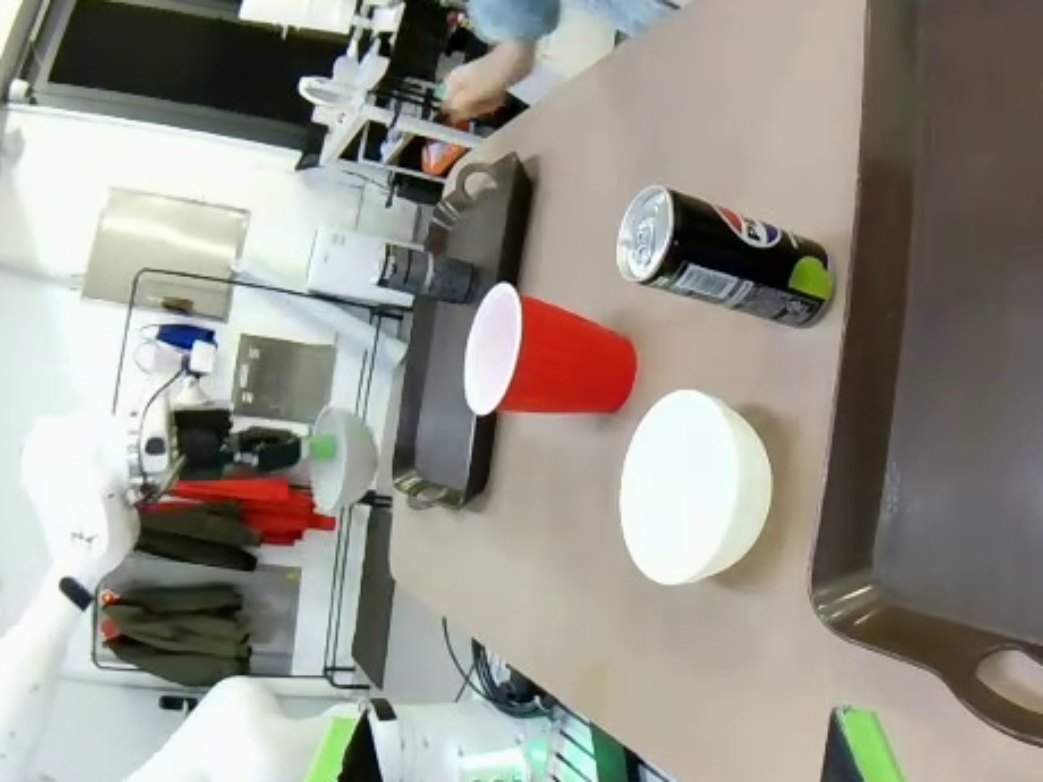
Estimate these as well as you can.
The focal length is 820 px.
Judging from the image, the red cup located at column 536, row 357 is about 124 mm long.
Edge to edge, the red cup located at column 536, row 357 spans 77 mm.
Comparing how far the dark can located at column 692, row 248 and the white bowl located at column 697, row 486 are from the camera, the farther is the white bowl.
